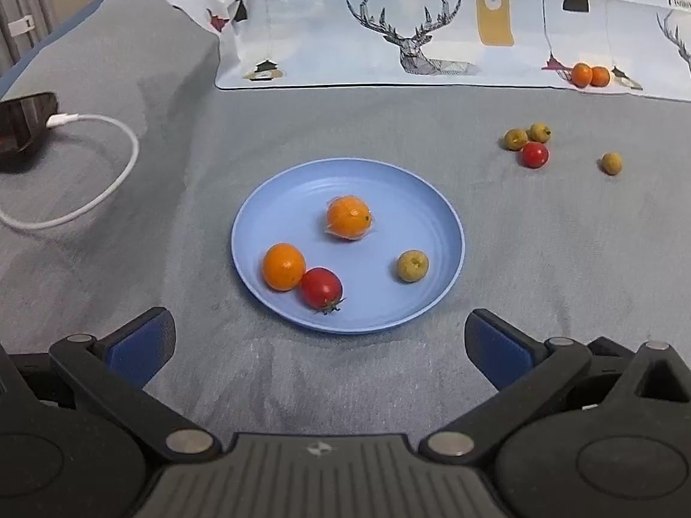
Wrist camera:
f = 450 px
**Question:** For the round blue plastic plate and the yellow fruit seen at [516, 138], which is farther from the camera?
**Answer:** the yellow fruit

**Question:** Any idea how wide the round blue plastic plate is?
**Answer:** 19.5 cm

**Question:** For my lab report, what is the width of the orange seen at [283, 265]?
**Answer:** 3.3 cm

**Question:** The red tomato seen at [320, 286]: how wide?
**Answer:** 3.4 cm

